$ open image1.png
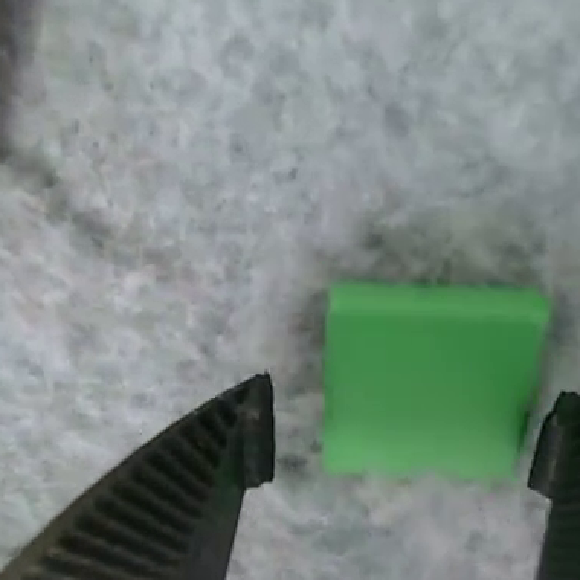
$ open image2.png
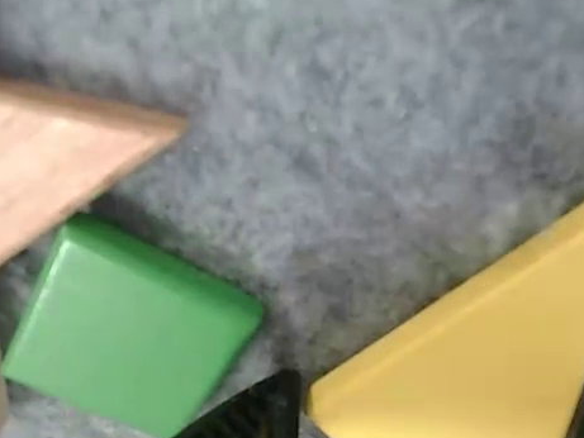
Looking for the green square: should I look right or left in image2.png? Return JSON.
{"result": "left"}
